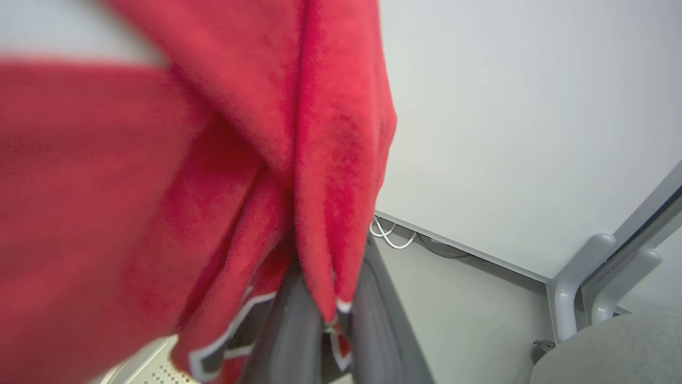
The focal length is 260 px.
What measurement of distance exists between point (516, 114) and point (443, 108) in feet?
0.413

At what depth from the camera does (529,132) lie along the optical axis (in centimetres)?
45.5

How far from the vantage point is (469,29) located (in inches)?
16.55

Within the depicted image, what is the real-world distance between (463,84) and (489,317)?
51.5 cm

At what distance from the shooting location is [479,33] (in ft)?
1.369

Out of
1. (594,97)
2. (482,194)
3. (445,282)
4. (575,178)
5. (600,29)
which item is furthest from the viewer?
(445,282)

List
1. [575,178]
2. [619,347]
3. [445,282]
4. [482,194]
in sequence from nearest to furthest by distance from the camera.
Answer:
[619,347] → [575,178] → [482,194] → [445,282]

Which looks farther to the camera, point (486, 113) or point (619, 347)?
point (486, 113)

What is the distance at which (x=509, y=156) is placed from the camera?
1.618ft

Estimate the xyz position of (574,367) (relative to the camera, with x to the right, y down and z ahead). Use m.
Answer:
(0.302, 0.225, 0.310)

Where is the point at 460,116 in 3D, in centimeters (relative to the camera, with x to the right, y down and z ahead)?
(23.7, -14.5, 49.9)

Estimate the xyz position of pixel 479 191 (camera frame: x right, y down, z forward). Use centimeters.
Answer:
(30.7, 0.1, 55.8)

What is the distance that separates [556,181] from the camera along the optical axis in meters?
0.474

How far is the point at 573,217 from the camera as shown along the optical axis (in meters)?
0.491

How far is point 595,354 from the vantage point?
292 mm

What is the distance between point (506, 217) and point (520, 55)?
0.325 metres

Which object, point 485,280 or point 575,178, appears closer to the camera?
point 575,178

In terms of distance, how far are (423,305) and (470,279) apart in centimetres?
16.2

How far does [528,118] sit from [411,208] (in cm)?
31.9

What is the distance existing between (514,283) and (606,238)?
0.807ft

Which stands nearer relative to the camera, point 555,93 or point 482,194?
point 555,93

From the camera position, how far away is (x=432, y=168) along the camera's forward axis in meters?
0.585

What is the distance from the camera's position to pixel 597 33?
34.6cm
